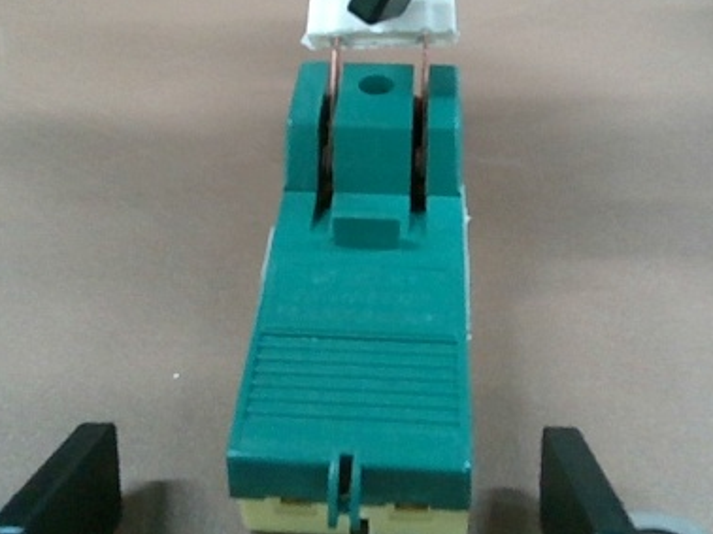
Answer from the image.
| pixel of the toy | not in frame |
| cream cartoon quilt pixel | no cream cartoon quilt in this image |
